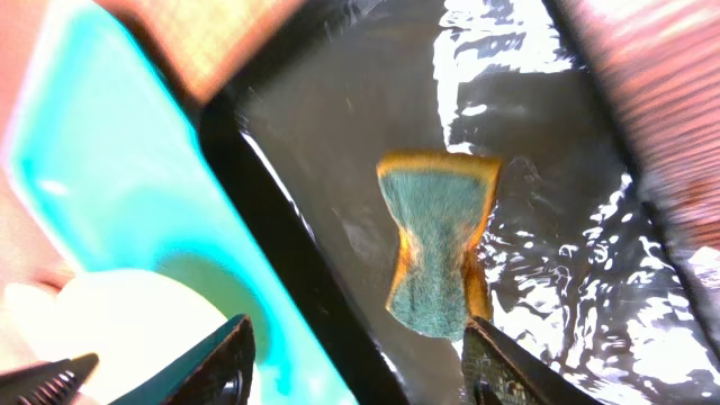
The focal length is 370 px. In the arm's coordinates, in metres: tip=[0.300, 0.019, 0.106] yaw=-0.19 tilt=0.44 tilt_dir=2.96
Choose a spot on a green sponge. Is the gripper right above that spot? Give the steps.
Green sponge: pixel (435, 185)
Where the gripper would land: (439, 206)
Gap right in the image ≈ -0.003 m
Gap up in the image ≈ 0.011 m
Image right, in the arm's axes = (cos(yaw), sin(yaw)) = (cos(-0.19), sin(-0.19)) = (0.982, -0.189)
Image up, in the arm's axes = (-sin(yaw), cos(yaw)) = (0.189, 0.982)
Move = gap right * image right + gap up * image up = -0.003 * (0.982, -0.189) + 0.011 * (0.189, 0.982) = (-0.001, 0.011) m
Goal = tip + move = (0.300, 0.019) + (-0.001, 0.011) = (0.299, 0.030) m
Distance to move = sqrt((-0.001)^2 + 0.011^2) = 0.011 m
Lined up (within 0.02 m)? 0.011 < 0.02, so yes
